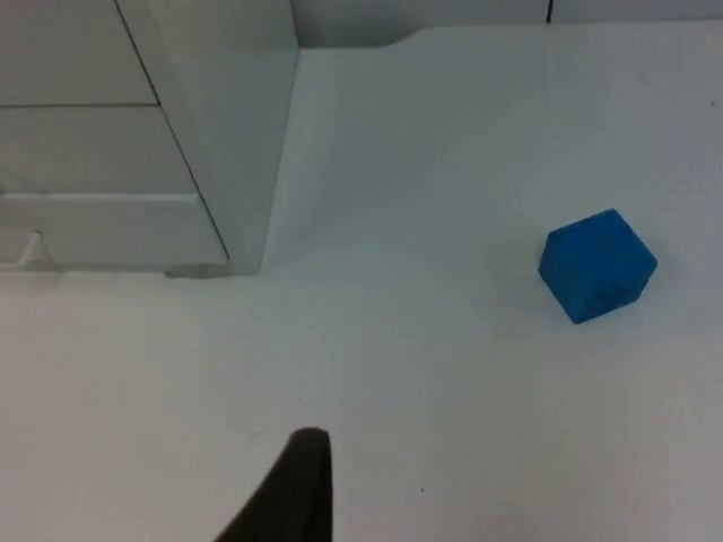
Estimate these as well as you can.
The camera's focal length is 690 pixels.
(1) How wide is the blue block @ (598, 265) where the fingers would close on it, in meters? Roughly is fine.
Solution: 0.07m
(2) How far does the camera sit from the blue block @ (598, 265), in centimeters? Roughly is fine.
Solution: 44cm
